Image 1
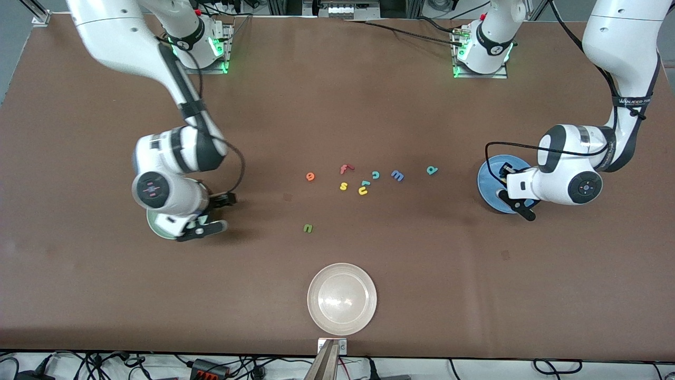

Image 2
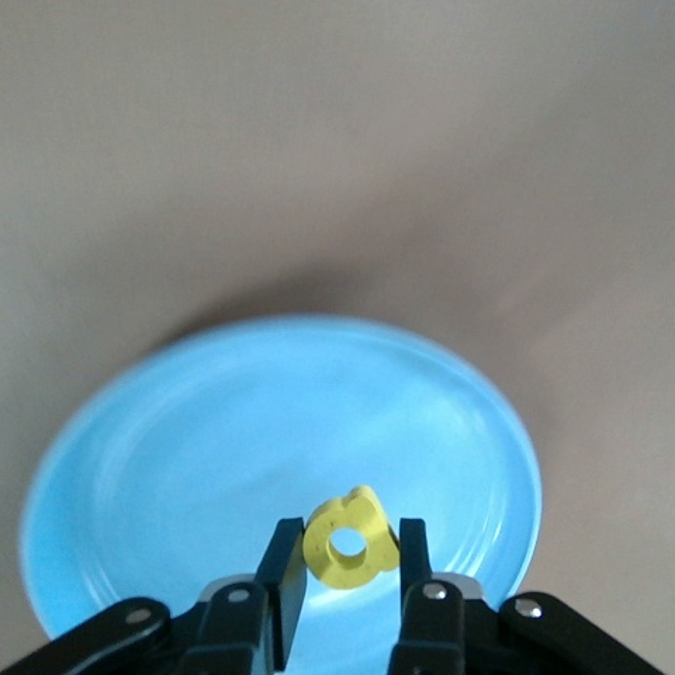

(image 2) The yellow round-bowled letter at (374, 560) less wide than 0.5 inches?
No.
